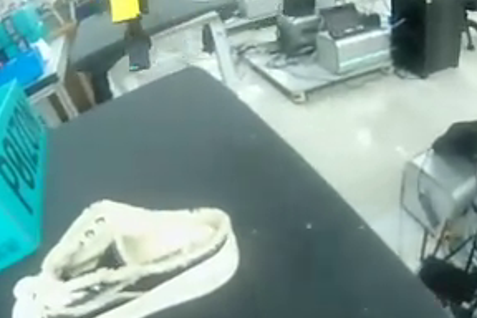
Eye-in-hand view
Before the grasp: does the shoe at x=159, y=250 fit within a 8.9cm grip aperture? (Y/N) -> N
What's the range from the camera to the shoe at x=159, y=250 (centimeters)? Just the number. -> 37.1
